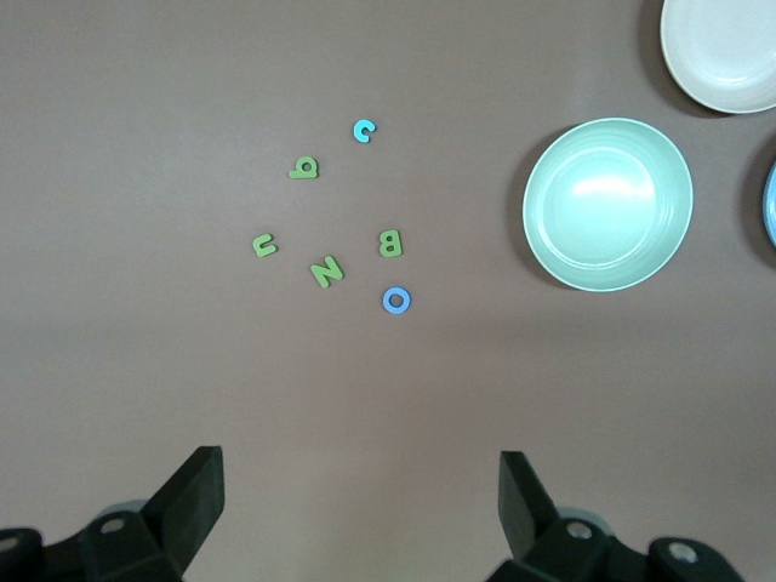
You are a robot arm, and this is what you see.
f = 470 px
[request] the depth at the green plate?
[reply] 55.8 cm
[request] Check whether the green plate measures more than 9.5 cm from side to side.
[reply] yes
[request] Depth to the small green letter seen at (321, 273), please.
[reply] 57.6 cm
